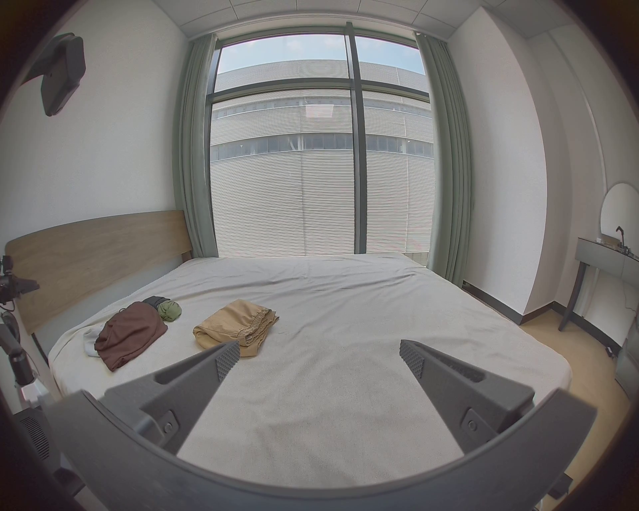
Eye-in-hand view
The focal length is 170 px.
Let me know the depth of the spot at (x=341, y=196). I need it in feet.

The camera sees the spot at (x=341, y=196) at a depth of 5.0 feet.

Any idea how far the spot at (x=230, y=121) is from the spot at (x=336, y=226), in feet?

A straight line from the spot at (x=230, y=121) to the spot at (x=336, y=226) would be 4.9 feet long.

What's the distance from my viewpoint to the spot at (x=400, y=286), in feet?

The spot at (x=400, y=286) appears at a camera distance of 2.7 feet.

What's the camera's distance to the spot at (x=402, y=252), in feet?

The spot at (x=402, y=252) has a depth from the camera of 5.0 feet.

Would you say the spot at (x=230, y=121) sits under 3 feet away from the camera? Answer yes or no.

No

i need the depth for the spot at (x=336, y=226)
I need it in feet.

The spot at (x=336, y=226) sits 5.1 feet from the camera.

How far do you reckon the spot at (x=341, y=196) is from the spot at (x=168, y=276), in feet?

The estimated distance from the spot at (x=168, y=276) to the spot at (x=341, y=196) is 5.1 feet.

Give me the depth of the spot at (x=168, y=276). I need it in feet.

From where the picture was taken, the spot at (x=168, y=276) is about 3.2 feet away.

